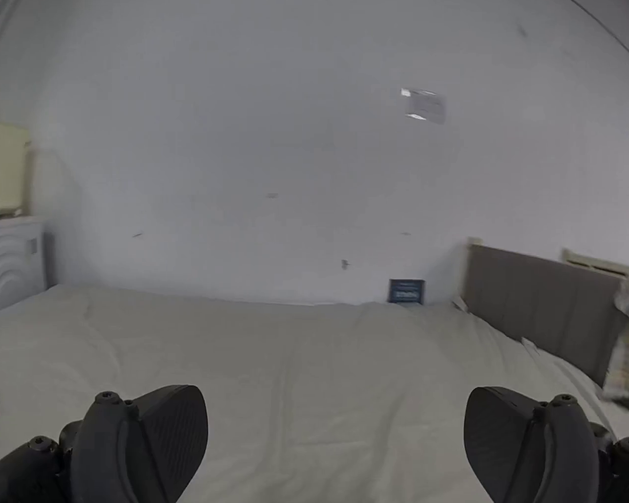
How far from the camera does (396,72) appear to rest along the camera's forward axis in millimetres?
1132

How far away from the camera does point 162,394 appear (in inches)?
3.10

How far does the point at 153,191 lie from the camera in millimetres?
1153

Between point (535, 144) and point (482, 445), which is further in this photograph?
point (535, 144)

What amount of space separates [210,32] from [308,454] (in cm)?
166.0

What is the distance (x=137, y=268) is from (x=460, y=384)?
137.4 centimetres

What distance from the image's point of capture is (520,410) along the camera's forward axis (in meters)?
0.061

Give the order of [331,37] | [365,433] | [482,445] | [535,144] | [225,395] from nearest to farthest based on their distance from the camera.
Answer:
[482,445], [365,433], [225,395], [331,37], [535,144]

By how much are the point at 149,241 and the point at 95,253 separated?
1.177ft

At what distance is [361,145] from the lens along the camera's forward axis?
3.852 feet

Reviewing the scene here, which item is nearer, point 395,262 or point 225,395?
point 225,395

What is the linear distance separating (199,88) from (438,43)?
3.992 ft

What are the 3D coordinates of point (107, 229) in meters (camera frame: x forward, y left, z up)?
(1.158, 1.031, 0.114)

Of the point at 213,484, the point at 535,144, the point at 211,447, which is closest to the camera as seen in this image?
the point at 213,484

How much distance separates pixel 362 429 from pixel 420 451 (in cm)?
11.5

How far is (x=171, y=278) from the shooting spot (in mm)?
1198

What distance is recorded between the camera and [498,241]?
49.57 inches

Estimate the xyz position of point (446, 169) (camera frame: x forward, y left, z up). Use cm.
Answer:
(120.4, -62.5, 39.7)

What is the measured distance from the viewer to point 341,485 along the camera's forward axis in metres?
0.320

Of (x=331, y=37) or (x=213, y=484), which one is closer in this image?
(x=213, y=484)

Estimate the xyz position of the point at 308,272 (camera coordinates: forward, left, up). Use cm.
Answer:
(123.0, 2.7, -9.0)

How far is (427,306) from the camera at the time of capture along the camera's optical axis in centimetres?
117.5

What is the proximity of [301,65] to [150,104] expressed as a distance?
743 millimetres
